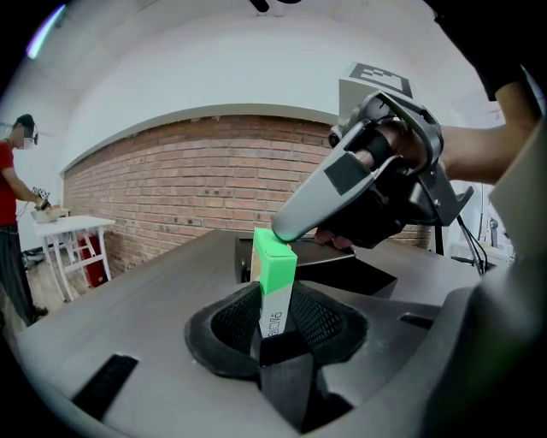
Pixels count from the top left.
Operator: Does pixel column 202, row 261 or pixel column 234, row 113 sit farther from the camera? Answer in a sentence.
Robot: Pixel column 234, row 113 is farther.
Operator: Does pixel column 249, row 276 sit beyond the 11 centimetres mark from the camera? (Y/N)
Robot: Y
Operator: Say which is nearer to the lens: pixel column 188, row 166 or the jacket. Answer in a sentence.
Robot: I can't find the jacket in this picture.
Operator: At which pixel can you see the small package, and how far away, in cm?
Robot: column 275, row 268, 7 centimetres
